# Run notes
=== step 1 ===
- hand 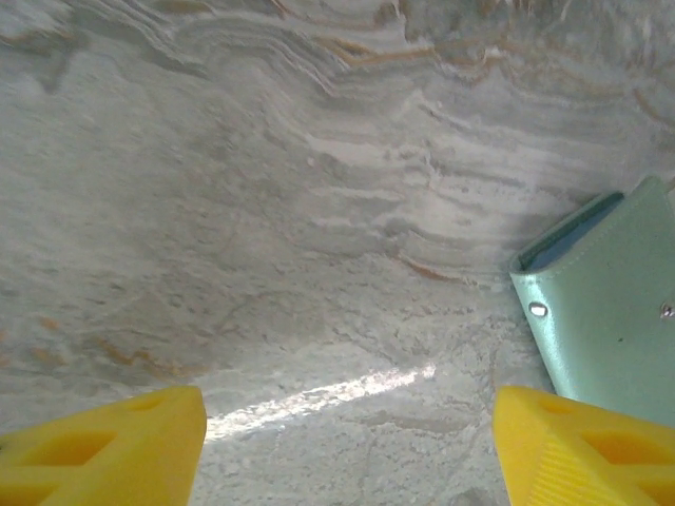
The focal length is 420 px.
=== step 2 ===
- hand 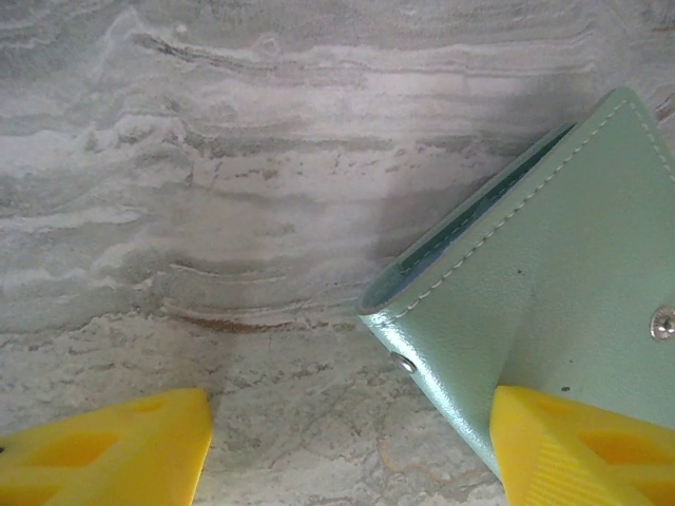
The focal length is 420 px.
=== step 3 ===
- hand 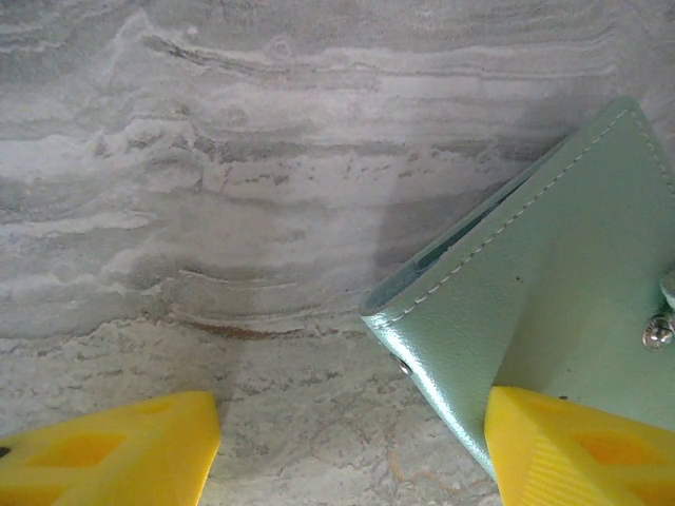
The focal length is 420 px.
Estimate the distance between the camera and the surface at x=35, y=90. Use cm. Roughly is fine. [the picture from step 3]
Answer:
The depth at the surface at x=35, y=90 is 7 centimeters.
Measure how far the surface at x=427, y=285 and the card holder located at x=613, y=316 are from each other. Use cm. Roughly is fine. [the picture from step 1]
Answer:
From the surface at x=427, y=285 to the card holder located at x=613, y=316 it is 7 centimeters.
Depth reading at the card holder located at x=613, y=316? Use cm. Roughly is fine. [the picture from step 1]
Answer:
The card holder located at x=613, y=316 appears at a camera distance of 16 centimeters.
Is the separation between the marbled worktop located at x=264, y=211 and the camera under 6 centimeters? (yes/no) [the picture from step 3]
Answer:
no
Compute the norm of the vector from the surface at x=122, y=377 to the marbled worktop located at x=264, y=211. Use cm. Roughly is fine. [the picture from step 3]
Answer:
The distance separating the surface at x=122, y=377 and the marbled worktop located at x=264, y=211 is roughly 5 centimeters.
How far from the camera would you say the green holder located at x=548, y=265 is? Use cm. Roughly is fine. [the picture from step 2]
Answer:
The camera sees the green holder located at x=548, y=265 at a depth of 9 centimeters.
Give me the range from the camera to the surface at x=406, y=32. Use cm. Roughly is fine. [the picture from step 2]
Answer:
The camera sees the surface at x=406, y=32 at a depth of 9 centimeters.
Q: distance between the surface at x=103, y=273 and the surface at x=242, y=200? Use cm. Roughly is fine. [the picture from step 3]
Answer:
The direct distance between the surface at x=103, y=273 and the surface at x=242, y=200 works out to 3 centimeters.
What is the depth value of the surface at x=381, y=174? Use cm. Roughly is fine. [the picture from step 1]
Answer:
The surface at x=381, y=174 has a depth from the camera of 14 centimeters.
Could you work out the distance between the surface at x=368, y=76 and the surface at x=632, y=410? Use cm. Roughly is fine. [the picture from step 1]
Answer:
The direct distance between the surface at x=368, y=76 and the surface at x=632, y=410 works out to 17 centimeters.
